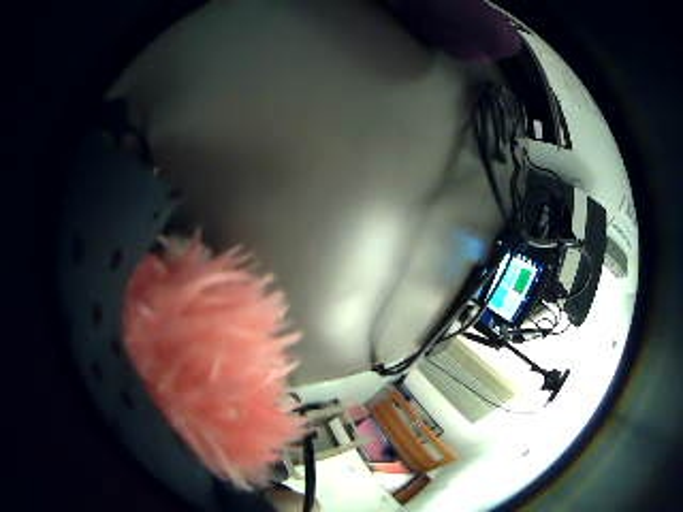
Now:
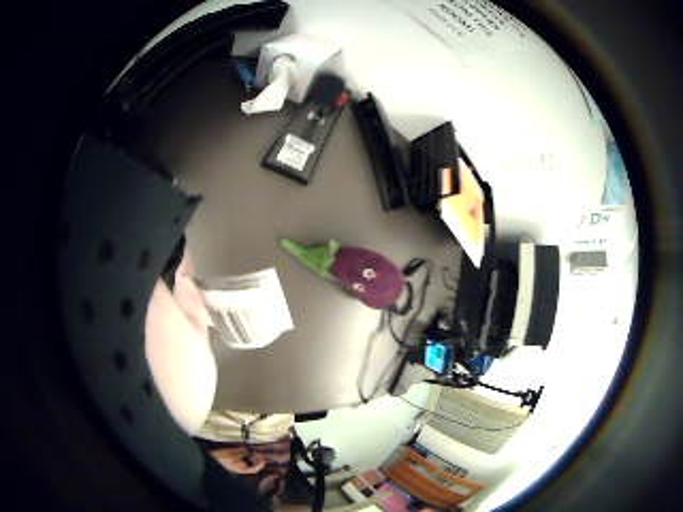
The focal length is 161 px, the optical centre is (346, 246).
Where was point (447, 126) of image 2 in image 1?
out of view
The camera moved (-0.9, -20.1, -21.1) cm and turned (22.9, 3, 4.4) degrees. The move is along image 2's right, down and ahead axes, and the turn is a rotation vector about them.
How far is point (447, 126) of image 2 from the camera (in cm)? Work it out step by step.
Match in image 1: out of view, so can't triangulate
Depth by eye ≈ 30.6 cm
